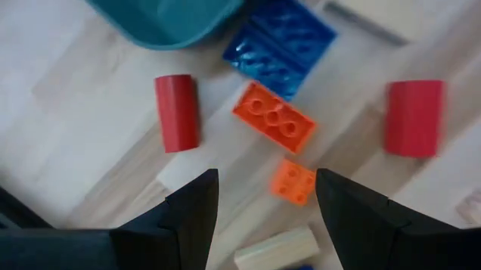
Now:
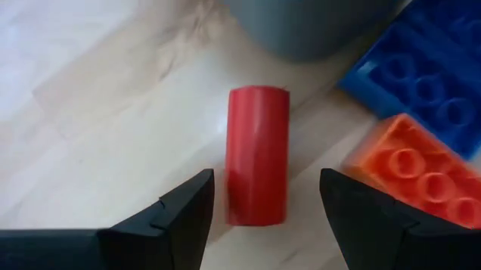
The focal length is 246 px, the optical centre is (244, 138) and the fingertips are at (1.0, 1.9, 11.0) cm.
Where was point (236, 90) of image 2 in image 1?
[157, 78]
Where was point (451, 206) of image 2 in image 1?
[282, 126]
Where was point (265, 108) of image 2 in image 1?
[176, 89]
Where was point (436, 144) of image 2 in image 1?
[272, 94]
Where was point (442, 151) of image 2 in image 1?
[275, 98]
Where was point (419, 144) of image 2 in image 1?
[262, 95]
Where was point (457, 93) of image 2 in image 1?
[282, 62]
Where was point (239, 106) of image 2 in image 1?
[160, 89]
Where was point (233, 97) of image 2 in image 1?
[156, 83]
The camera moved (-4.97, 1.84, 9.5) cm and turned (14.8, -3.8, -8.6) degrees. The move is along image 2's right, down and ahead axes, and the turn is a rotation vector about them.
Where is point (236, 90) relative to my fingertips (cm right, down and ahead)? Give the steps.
Same point in image 1: (157, 78)
Lens distortion: small
With the camera's turn undone = (157, 78) rotated by (-14.8, 3.8, 8.6) degrees = (182, 133)
Disparity in x = 182 − 236 = -54 px
Pixels from centre = 182 − 244 = -62 px
Depth = (focal length × move right − pixels from centre × move ahead) / disparity = (246 × (-4.97) − (-62) × 9.5) / (-54) = (-1222.62 − (-589)) / (-54) = -633.62 / (-54) = 11.7 cm
Right of the camera = (x − centre x) × depth / focal length = (236 − 244) × 11.7 / 246 = -0.4 cm
Down from the camera = (y − centre y) × depth / focal length = (90 − 138) × 11.7 / 246 = -2.3 cm
Offset = (right, down, depth) − fingertips = (-0.4, -2.3, 11.7) − (1.0, 1.9, 11.0) = (-1.4, -4.2, 0.7) cm
Is that point where the fingertips would close? no
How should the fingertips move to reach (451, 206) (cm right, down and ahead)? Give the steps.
Same point in image 1: (282, 126)
Lens distortion: small
With the camera's turn undone = (282, 126) rotated by (-14.8, 3.8, 8.6) degrees = (297, 198)
Disparity in x = 297 − 451 = -154 px
Pixels from centre = 297 − 244 = 53 px
Depth = (focal length × move right − pixels from centre × move ahead) / disparity = (246 × (-4.97) − 53 × 9.5) / (-154) = (-1222.62 − 503.5) / (-154) = -1726.12 / (-154) = 11.2 cm
Right of the camera ≈ 9.6 cm
Down from the camera ≈ 3.1 cm
Offset = (right, down, depth) − fingertips = (9.6, 3.1, 11.2) − (1.0, 1.9, 11.0) = (8.6, 1.2, 0.2) cm
Is that point where the fingertips would close? no
